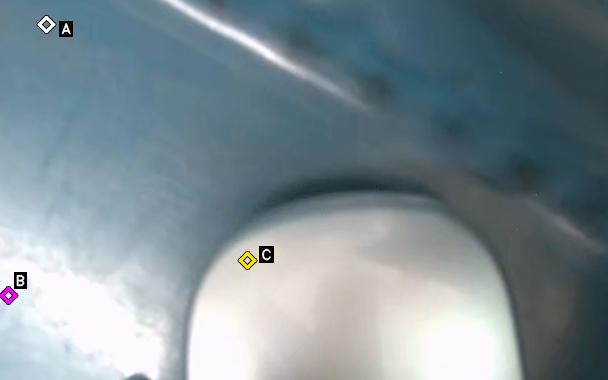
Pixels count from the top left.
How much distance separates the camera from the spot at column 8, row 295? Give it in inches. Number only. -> 4.1
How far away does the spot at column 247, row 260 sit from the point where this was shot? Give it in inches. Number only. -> 3.5
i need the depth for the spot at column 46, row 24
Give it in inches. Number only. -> 3.7
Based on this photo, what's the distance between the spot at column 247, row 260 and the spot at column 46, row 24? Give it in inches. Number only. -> 2.0
